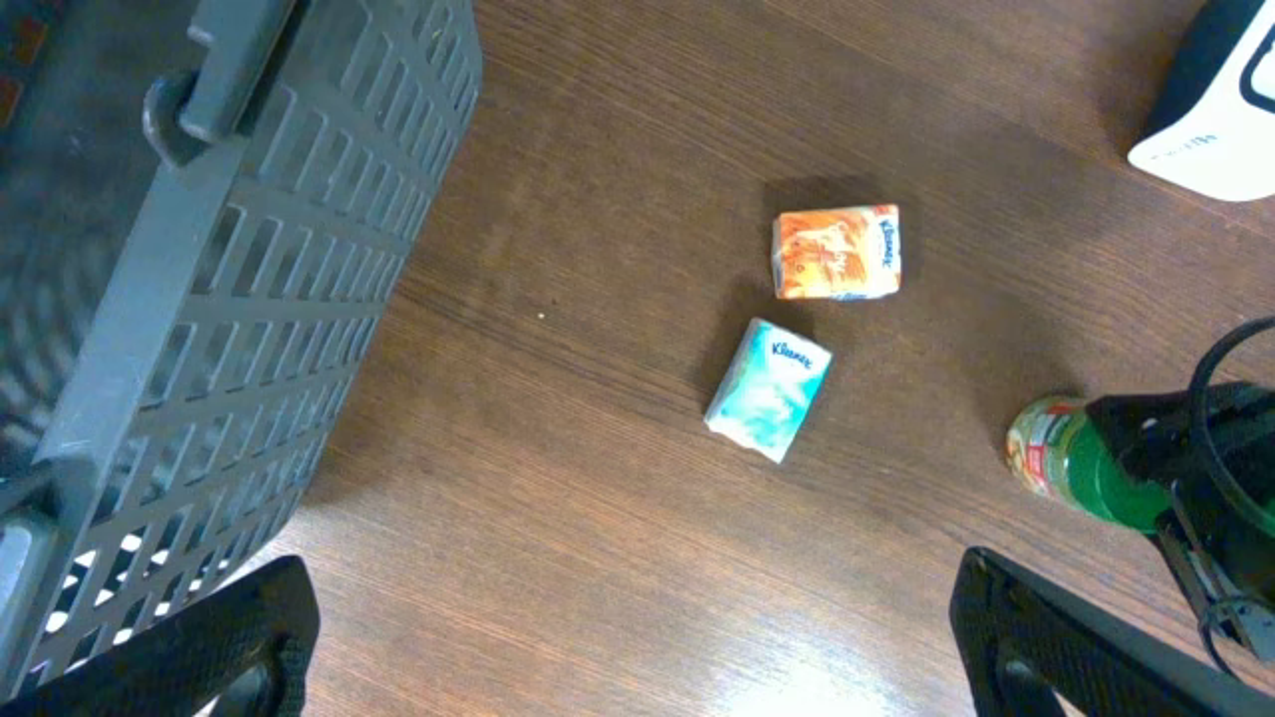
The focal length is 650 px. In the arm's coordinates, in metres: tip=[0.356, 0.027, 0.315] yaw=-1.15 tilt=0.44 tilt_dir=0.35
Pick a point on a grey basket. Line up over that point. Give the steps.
Grey basket: pixel (180, 369)
Going straight down, the gripper lands at: (622, 406)
Offset right in the image ≈ -0.136 m
Offset up in the image ≈ 0.029 m
Image right, in the arm's axes = (cos(yaw), sin(yaw)) = (cos(-1.15), sin(-1.15)) = (0.408, -0.913)
Image up, in the arm's axes = (-sin(yaw), cos(yaw)) = (0.913, 0.408)
Move = offset right * image right + offset up * image up = -0.136 * (0.408, -0.913) + 0.029 * (0.913, 0.408) = (-0.029, 0.136) m
Target = tip + move = (0.356, 0.027) + (-0.029, 0.136) = (0.327, 0.163) m
Length of the move = sqrt((-0.029)^2 + 0.136^2) = 0.139 m
Already lined up (within 0.02 m)? 0.139 >= 0.02, so no
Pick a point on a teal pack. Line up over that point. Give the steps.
Teal pack: pixel (771, 381)
Going straight down, the gripper lands at: (622, 406)
Offset right in the image ≈ 0.090 m
Offset up in the image ≈ 0.018 m
Image right, in the arm's axes = (cos(yaw), sin(yaw)) = (cos(-1.15), sin(-1.15)) = (0.408, -0.913)
Image up, in the arm's axes = (-sin(yaw), cos(yaw)) = (0.913, 0.408)
Move = offset right * image right + offset up * image up = 0.090 * (0.408, -0.913) + 0.018 * (0.913, 0.408) = (0.053, -0.075) m
Target = tip + move = (0.356, 0.027) + (0.053, -0.075) = (0.409, -0.048) m
Length of the move = sqrt(0.053^2 + (-0.075)^2) = 0.092 m
Already lined up (within 0.02 m)? 0.092 >= 0.02, so no
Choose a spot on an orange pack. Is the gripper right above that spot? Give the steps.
Orange pack: pixel (839, 245)
Going straight down, the gripper lands at: (622, 406)
Offset right in the image ≈ 0.132 m
Offset up in the image ≈ 0.101 m
Image right, in the arm's axes = (cos(yaw), sin(yaw)) = (cos(-1.15), sin(-1.15)) = (0.408, -0.913)
Image up, in the arm's axes = (-sin(yaw), cos(yaw)) = (0.913, 0.408)
Move = offset right * image right + offset up * image up = 0.132 * (0.408, -0.913) + 0.101 * (0.913, 0.408) = (0.146, -0.079) m
Target = tip + move = (0.356, 0.027) + (0.146, -0.079) = (0.502, -0.052) m
Length of the move = sqrt(0.146^2 + (-0.079)^2) = 0.166 m
Lined up (within 0.02 m)? 0.166 >= 0.02, so no
